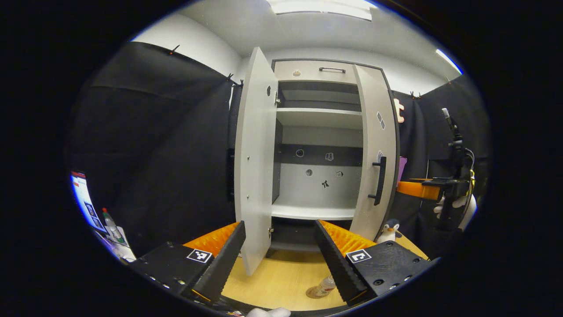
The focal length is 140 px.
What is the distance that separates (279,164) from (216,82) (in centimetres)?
84.8

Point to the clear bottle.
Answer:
[324,285]

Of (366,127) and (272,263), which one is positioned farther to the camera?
(272,263)

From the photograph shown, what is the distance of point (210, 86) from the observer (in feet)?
2.579

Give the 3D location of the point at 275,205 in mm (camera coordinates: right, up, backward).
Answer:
(-41, -221, -602)

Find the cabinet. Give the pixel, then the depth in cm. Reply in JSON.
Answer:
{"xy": [319, 145], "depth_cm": 72.4}

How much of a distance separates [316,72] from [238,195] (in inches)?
21.91

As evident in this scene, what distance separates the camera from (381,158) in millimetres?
369

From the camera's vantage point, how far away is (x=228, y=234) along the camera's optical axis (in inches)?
4.51

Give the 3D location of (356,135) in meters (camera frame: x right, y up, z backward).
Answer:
(0.393, 0.156, -0.691)

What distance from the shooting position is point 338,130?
70.3 centimetres

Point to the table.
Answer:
(281, 278)

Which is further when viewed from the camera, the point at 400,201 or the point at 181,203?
the point at 400,201

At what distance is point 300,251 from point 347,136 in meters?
0.681

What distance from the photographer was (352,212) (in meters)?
0.513

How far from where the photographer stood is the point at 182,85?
568mm

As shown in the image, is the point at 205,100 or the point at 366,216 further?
the point at 205,100

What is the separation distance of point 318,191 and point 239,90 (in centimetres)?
111.3

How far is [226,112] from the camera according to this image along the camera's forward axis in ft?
3.318

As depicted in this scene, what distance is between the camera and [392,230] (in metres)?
0.500
